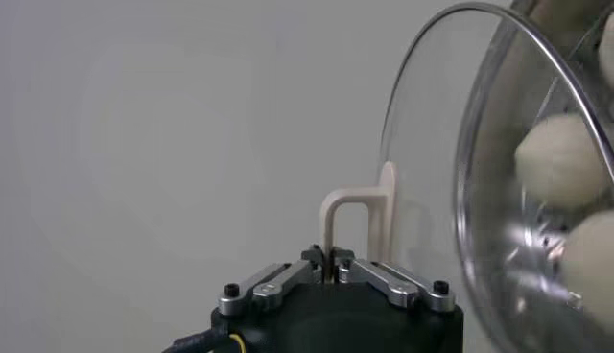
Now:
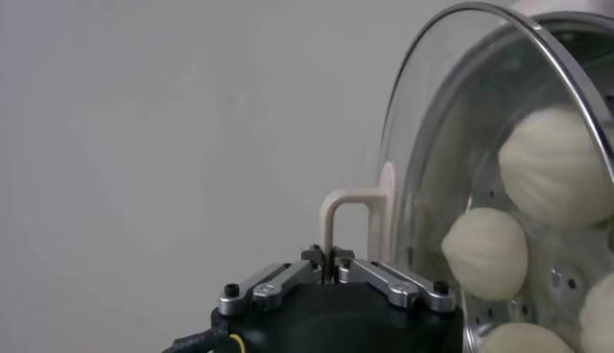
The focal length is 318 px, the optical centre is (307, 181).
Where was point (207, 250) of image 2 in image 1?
[246, 196]
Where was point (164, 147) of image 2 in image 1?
[210, 90]
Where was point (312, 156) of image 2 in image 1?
[357, 105]
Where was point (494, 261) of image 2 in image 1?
[580, 155]
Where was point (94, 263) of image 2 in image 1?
[133, 204]
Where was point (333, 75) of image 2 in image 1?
[382, 24]
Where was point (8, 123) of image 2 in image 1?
[60, 62]
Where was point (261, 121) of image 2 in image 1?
[307, 67]
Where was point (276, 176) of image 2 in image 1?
[320, 123]
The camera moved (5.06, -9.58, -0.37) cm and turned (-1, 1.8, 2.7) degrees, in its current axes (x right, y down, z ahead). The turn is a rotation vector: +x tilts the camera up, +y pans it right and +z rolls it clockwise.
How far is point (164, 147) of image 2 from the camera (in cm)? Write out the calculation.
Same point in image 1: (210, 90)
Lens distortion: small
Without the rotation = (210, 90) rotated by (1, -1.8, -2.7) degrees = (194, 88)
Parallax in y = 88 - 147 = -59 px
Pixels from centre = 88 - 181 = -93 px
Depth = (focal length * move down - pixels from centre * move ahead) / parallax = (318 * (-9.58) - (-93) * (-0.37)) / (-59) = (-3046.44 - 34.41) / (-59) = -3080.85 / (-59) = 52.2 cm
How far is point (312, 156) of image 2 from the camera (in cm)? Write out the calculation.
Same point in image 1: (357, 105)
Lens distortion: small
Without the rotation = (357, 105) rotated by (1, -1.8, -2.7) degrees = (343, 97)
Parallax in y = 97 - 156 = -59 px
Pixels from centre = 97 - 181 = -84 px
Depth = (focal length * move down - pixels from centre * move ahead) / parallax = (318 * (-9.58) - (-84) * (-0.37)) / (-59) = (-3046.44 - 31.08) / (-59) = -3077.52 / (-59) = 52.2 cm
